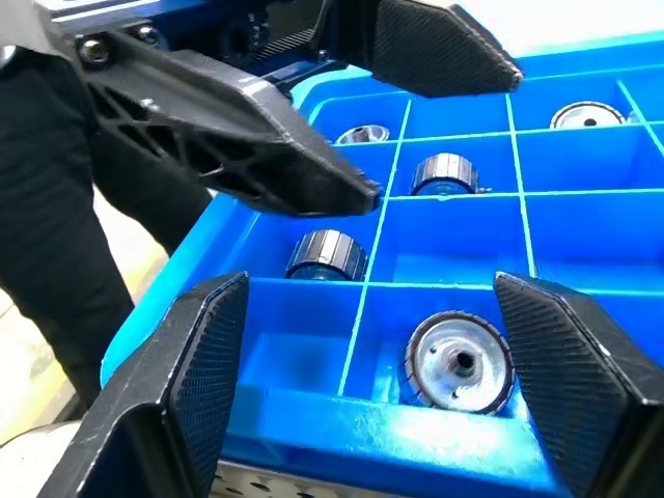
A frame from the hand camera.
The 3D distance between the point at (372, 293) and the point at (617, 280) comes to 95mm.
Looking through the camera, the point at (372, 293) is about 145mm away.
Along the camera's viewing axis, the point at (531, 383) is 85mm out.
The camera sees the point at (417, 302) at a depth of 142mm.
Along the camera's viewing axis, the point at (138, 144) is 96mm out.
The camera's distance to the point at (305, 250) comes out to 171mm.
